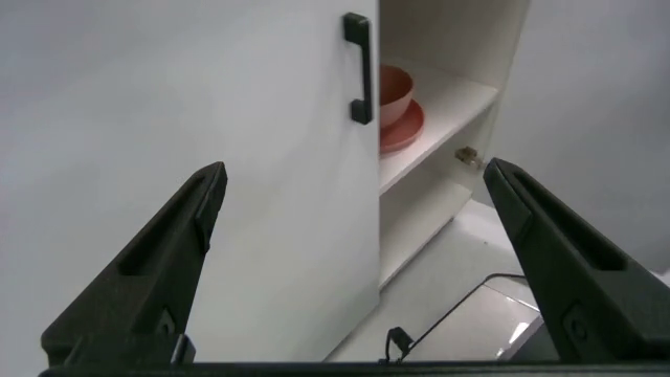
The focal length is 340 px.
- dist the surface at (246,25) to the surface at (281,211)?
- 16.6 centimetres
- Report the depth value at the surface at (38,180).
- 17.8 centimetres
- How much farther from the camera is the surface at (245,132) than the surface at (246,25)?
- 3.9 centimetres
